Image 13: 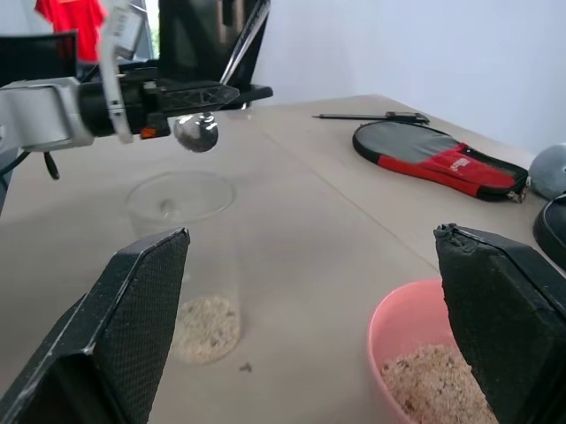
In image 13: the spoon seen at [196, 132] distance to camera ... 14 inches
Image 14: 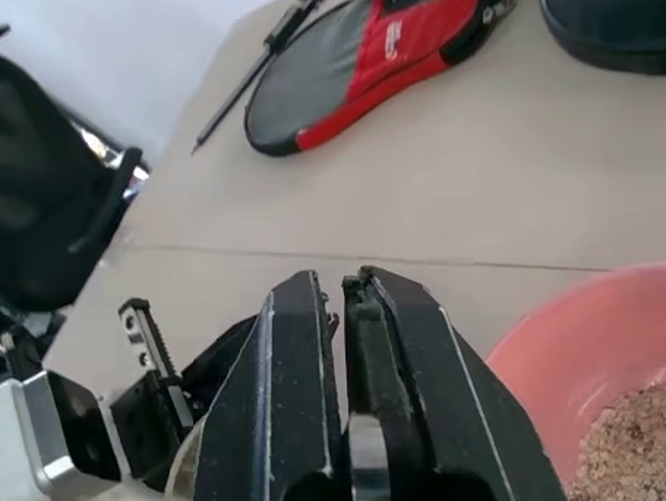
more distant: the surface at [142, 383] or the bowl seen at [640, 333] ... The surface at [142, 383]
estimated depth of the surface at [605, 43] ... 12 inches
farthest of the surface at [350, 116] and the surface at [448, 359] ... The surface at [350, 116]
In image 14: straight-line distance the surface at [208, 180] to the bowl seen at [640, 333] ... 19 inches
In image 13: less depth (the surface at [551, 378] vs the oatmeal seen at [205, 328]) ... The surface at [551, 378]
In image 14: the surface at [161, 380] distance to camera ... 10 inches
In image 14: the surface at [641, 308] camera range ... 8 inches
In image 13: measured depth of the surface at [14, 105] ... 10 inches
